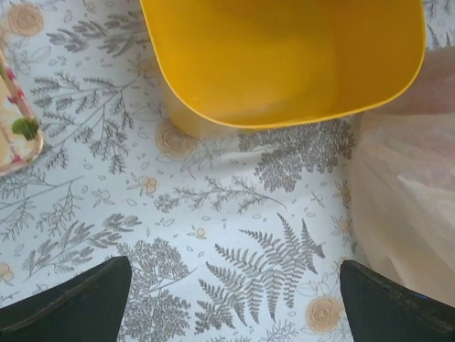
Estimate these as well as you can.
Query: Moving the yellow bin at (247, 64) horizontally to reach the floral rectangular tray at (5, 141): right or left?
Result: Left.
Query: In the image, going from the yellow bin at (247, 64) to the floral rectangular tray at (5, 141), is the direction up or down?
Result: Down.
